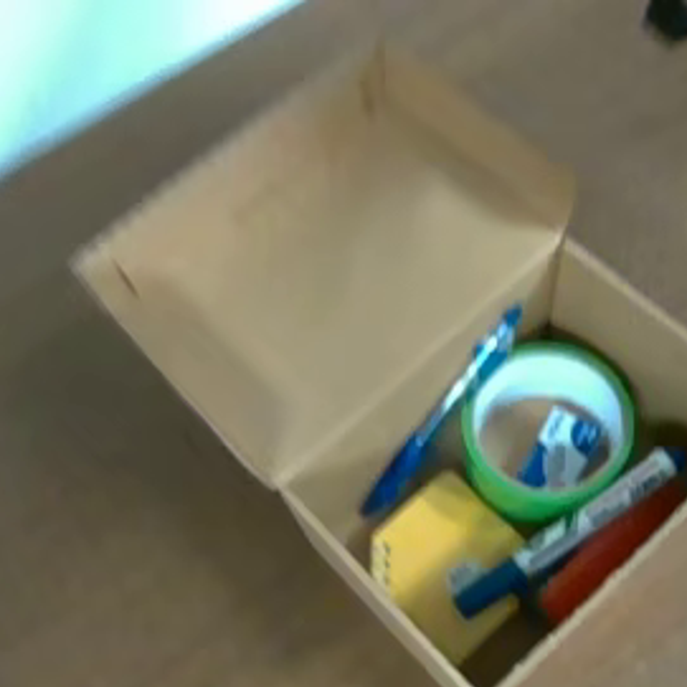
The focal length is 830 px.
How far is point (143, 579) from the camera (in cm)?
47.3
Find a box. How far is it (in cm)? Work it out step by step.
Position in the image: (310, 275)
Opposite edges: (239, 133), (630, 572)
Apparent span = √((630 - 239)² + (572 - 133)²) = 588 px
Actual span ≈ 29.4 cm
Depth = focal length · actual span / apparent span = 830 · 29.4 / 588 = 41.5 cm
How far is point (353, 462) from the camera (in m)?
0.412
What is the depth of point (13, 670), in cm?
46.2
